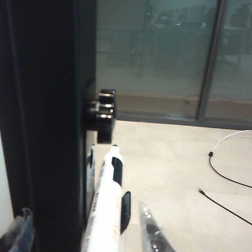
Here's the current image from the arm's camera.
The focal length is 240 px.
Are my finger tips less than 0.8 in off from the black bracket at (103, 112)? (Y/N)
N
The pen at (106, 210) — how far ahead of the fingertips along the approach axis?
0.01 m
